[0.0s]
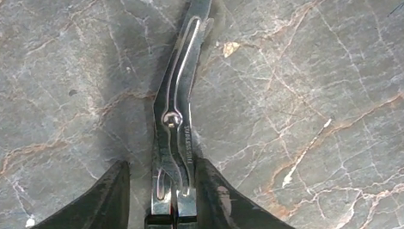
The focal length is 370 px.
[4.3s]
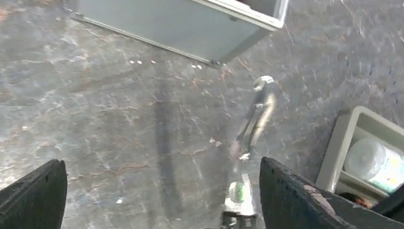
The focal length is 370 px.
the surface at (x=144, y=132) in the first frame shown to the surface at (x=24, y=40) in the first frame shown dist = 2.2 inches.
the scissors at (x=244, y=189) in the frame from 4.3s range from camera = 10.5 inches.
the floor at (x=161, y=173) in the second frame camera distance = 13.7 inches.
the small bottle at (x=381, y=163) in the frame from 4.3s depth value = 14.8 inches.
